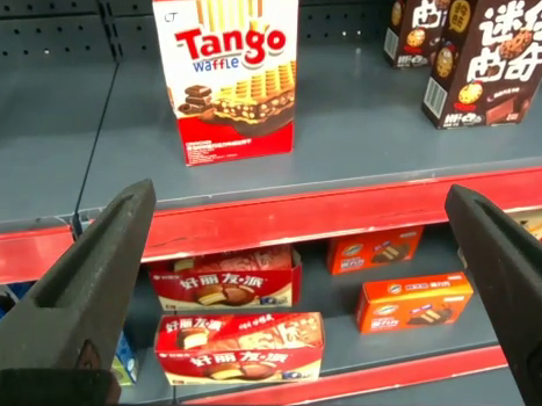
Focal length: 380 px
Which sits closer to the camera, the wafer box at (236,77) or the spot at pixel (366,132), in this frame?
the wafer box at (236,77)
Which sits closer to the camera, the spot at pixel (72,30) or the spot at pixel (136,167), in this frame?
the spot at pixel (136,167)
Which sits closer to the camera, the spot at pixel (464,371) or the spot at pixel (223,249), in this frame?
the spot at pixel (223,249)
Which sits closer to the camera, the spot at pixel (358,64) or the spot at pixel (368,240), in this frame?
the spot at pixel (358,64)
